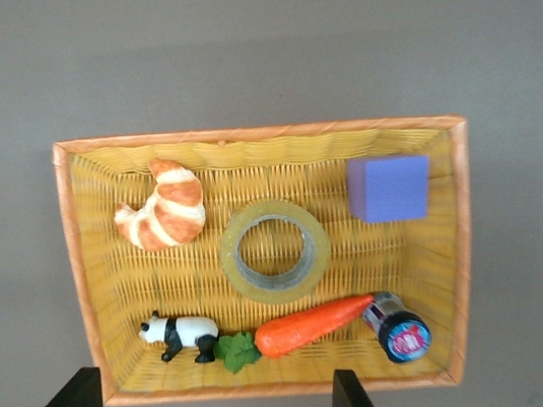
Question: Suppose the croissant slid a tiny bit left within the picture. Would its on-screen distance from the tape grow? Return JSON.
Answer: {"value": "yes"}

Question: If this image were a map with north pointing down, which of the tape or the croissant would lie further north? Return JSON.
Answer: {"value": "the tape"}

Question: Is the x-value of the croissant larger than that of the tape in the image? Return JSON.
Answer: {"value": "no"}

Question: If the robot was trying to centre the basket @ [415, 259], did its aim overshoot to the right? Return JSON.
Answer: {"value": "no"}

